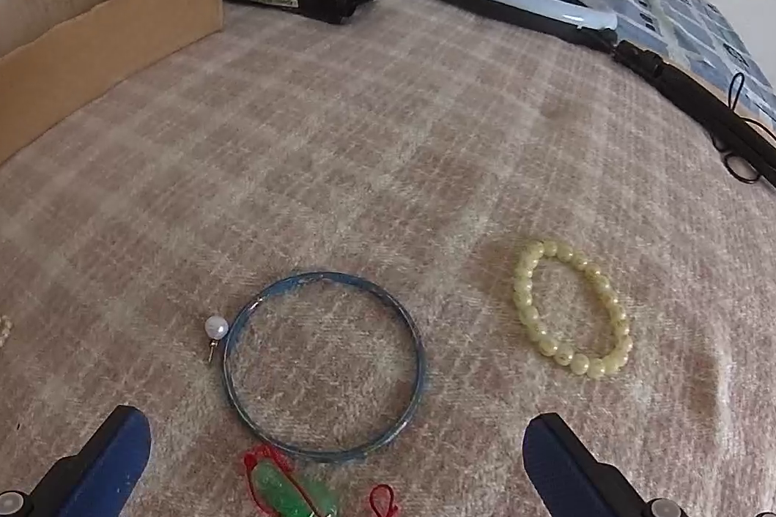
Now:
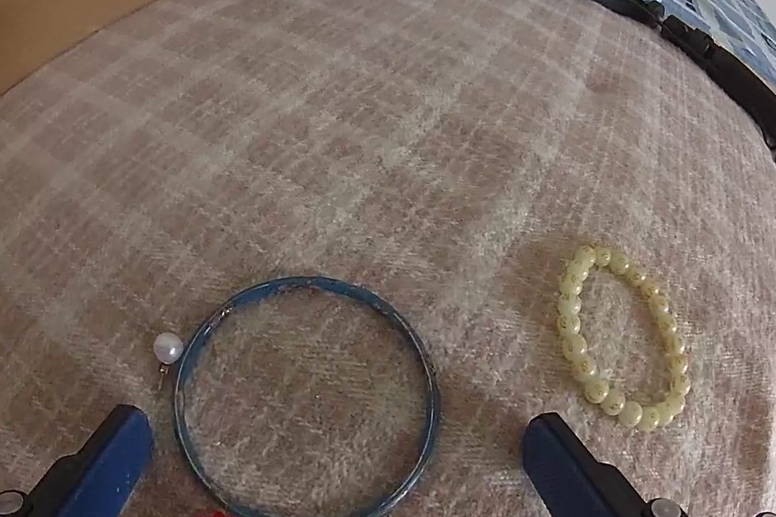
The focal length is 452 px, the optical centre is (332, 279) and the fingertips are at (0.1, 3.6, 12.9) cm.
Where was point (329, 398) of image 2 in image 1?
[342, 359]
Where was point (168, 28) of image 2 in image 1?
[185, 80]
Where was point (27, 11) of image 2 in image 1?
[56, 66]
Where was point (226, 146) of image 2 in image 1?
[248, 178]
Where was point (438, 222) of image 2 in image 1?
[417, 229]
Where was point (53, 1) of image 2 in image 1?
[84, 55]
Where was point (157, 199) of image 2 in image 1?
[197, 220]
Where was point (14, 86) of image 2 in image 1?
[50, 128]
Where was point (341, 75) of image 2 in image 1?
[335, 118]
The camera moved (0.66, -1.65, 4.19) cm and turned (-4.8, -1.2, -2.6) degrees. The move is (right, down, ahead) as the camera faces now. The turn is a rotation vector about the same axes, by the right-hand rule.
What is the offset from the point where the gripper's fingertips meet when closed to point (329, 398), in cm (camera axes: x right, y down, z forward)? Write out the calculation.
In image 1: (342, 359)
Lens distortion: small
Corrected for the turn = (342, 359) rotated by (4.8, 1.2, 2.6) degrees = (349, 321)
Disparity in y = 321 - 398 = -77 px
Pixels from centre = 321 - 279 = 42 px
Depth = (focal length * move down - pixels from centre * move ahead) / disparity = (452 * (-1.65) - 42 * 4.19) / (-77) = (-745.8 - 175.98) / (-77) = -921.78 / (-77) = 12.0 cm
Right of the camera = (x - centre x) * depth / focal length = (329 - 332) * 12.0 / 452 = -0.1 cm
Down from the camera = (y - centre y) * depth / focal length = (398 - 279) * 12.0 / 452 = 3.2 cm
From the fingertips = (right, down, depth) - fingertips = (-0.1, 3.2, 12.0) - (0.1, 3.6, 12.9) = (-0.2, -0.4, -0.9) cm
Would closing now pinch that exact spot? yes
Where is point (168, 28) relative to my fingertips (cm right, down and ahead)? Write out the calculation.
In image 1: (185, 80)
Lens distortion: too large to triangulate
Estimated depth: about 20.4 cm
Right of the camera: about -8.9 cm
Down from the camera: about -13.5 cm
From the fingertips = (right, down, depth) - fingertips = (-8.9, -13.5, 20.4) - (0.1, 3.6, 12.9) = (-9.0, -17.1, 7.5) cm
Would closing now pinch that exact spot? no
